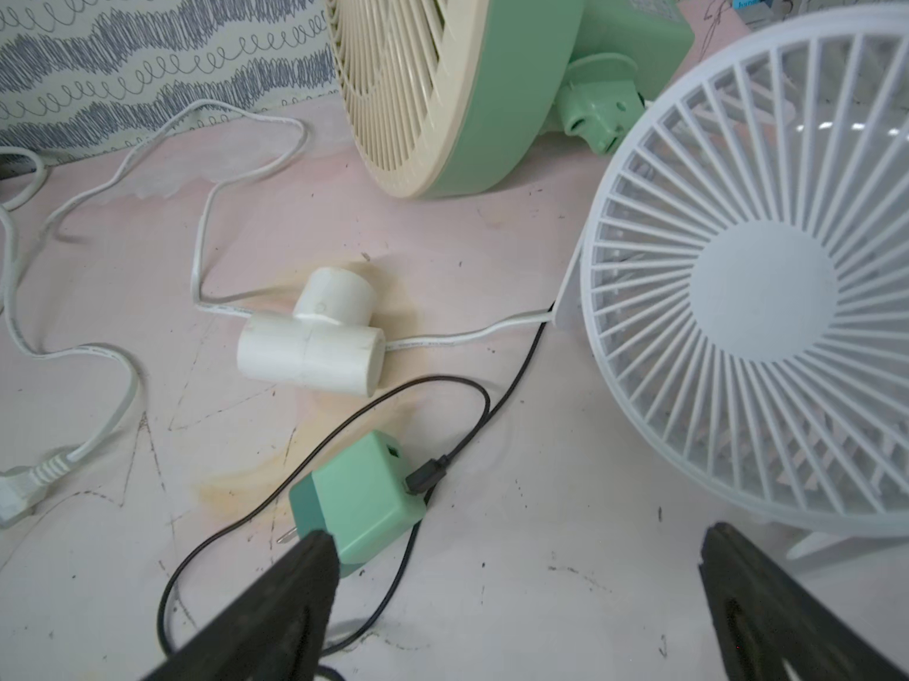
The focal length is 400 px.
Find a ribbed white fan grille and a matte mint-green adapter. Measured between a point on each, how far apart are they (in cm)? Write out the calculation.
Ribbed white fan grille: pixel (834, 247), depth ≈ 10.2 cm
Matte mint-green adapter: pixel (353, 498), depth ≈ 16.5 cm
Difference across the image ≈ 17.4 cm
Depth difference = 16.5 - 10.2 = 6.3 cm
Straight-line distance = sqrt(difference across the image^2 + depth difference^2) = sqrt(17.4^2 + 6.3^2) = 18.5 cm
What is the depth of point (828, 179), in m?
0.100
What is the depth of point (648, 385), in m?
0.146
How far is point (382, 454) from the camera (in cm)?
17.4
